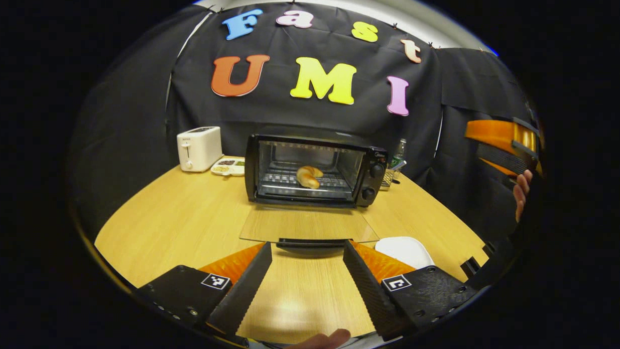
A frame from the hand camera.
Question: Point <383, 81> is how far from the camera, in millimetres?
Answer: Roughly 675 millimetres.

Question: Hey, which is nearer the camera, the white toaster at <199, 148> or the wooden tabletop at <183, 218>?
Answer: That's the wooden tabletop.

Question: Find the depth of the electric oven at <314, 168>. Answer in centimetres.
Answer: Close to 43.7 centimetres.

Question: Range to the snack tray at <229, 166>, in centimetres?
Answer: 52.6 centimetres, roughly.

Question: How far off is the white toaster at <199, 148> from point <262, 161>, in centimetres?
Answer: That's roughly 27.1 centimetres.

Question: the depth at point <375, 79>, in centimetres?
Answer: Around 67.1 centimetres.

